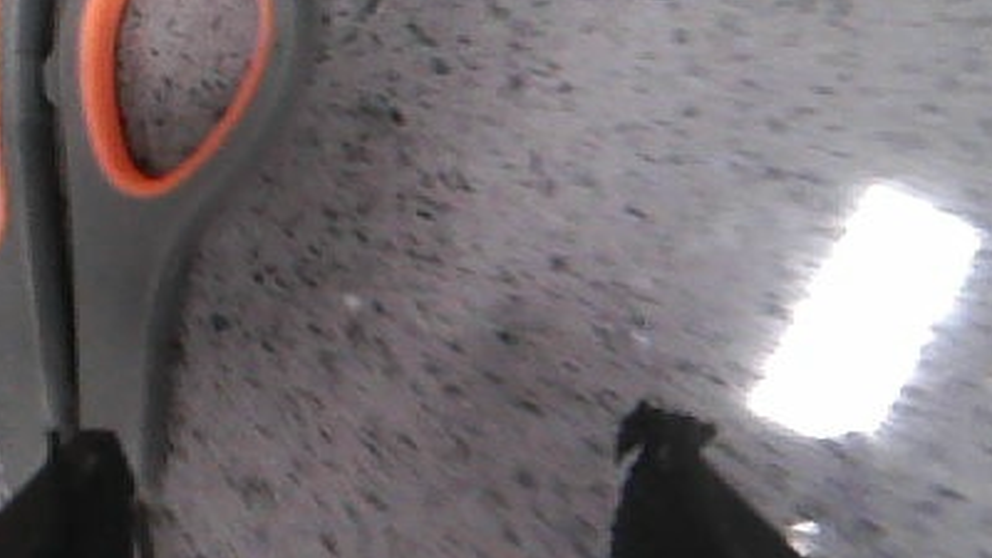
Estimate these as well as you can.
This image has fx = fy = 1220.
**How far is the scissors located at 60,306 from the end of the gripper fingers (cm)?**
9.4 cm

